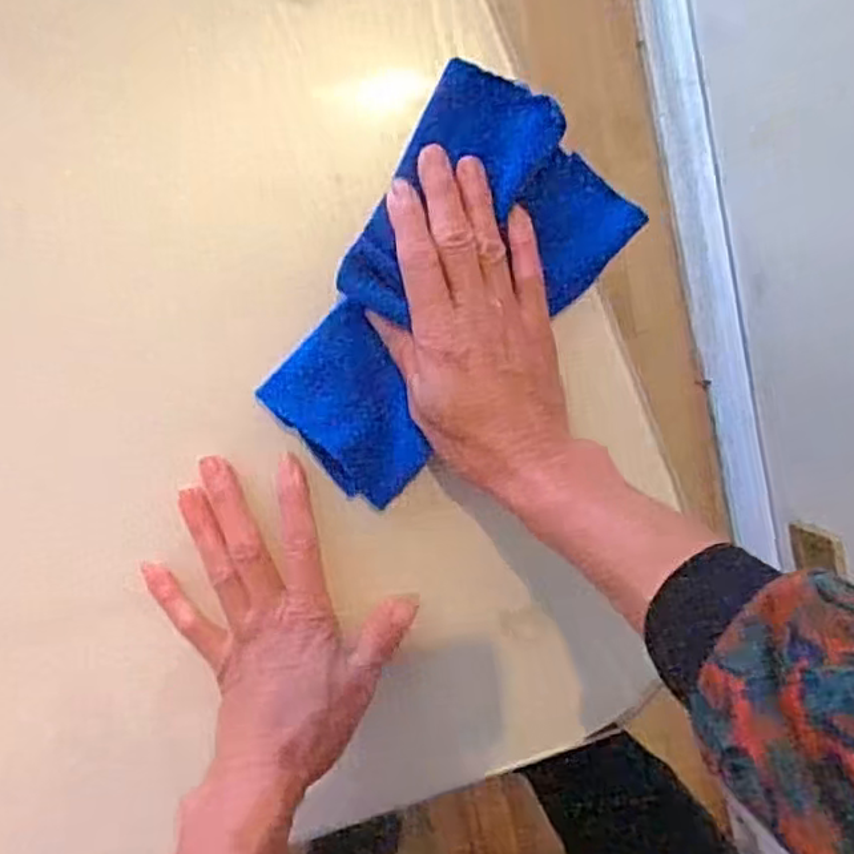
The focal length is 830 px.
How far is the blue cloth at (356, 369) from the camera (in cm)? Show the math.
Edge pixels: (564, 113), (290, 430)
True span ≈ 22.5 cm
Apparent span = sqrt((564 - 290)^2 + (430 - 113)^2) = 419 px
Depth = focal length * true span / apparent span = 830 * 22.5 / 419 = 44.6 cm
